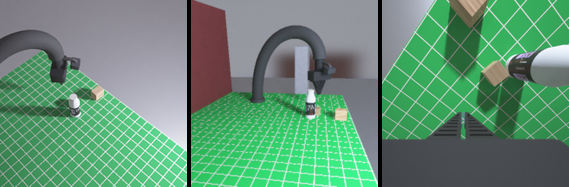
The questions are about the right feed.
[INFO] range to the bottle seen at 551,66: 10.5 cm
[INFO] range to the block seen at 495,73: 17.0 cm
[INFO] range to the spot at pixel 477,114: 22.4 cm
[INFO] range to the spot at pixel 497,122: 23.6 cm
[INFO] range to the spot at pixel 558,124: 25.8 cm
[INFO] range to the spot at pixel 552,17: 18.8 cm
